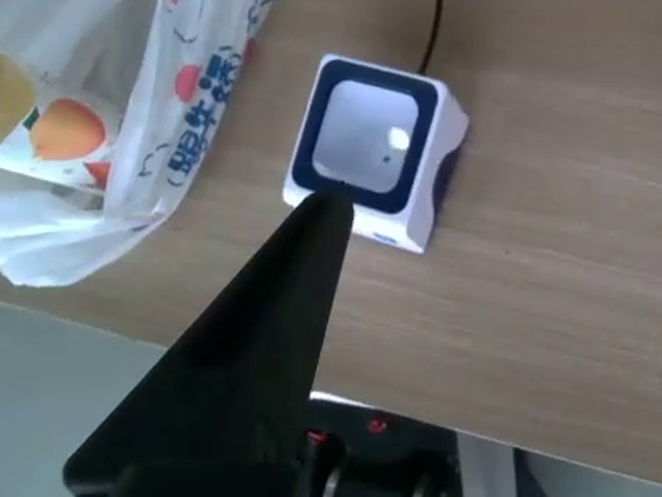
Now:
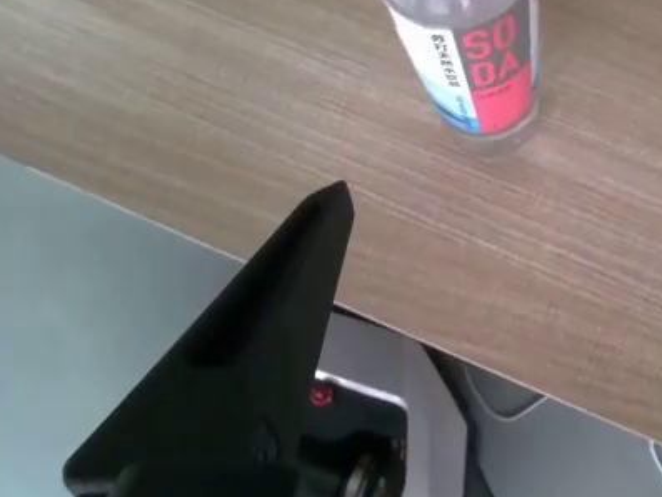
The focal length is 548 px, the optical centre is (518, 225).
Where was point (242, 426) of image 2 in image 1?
on the gripper
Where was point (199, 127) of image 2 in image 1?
[590, 370]
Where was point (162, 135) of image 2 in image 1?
[559, 383]
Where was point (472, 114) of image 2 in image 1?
out of view
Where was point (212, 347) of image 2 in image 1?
on the gripper
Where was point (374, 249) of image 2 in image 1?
out of view
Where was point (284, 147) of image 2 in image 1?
out of view
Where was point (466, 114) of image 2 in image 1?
out of view
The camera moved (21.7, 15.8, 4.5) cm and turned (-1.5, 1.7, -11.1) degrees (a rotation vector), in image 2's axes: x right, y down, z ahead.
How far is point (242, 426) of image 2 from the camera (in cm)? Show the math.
Same point in image 1: it moves with the camera, so can't triangulate
Depth ≈ 7.2 cm
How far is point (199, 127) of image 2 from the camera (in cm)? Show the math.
Same point in image 1: (590, 370)
Lens distortion: small
Without the rotation = (590, 370) rotated by (1.5, -1.7, 11.1) degrees = (546, 364)
Disparity in x = 546 - 199 = 347 px
Pixels from centre = 546 - 518 = 28 px
Depth = (focal length · move right - pixels from centre · move ahead) / disparity = (548 · 21.7 - 28 · 4.5) / 347 = (11891.6 - 126) / 347 = 11765.6 / 347 = 33.9 cm
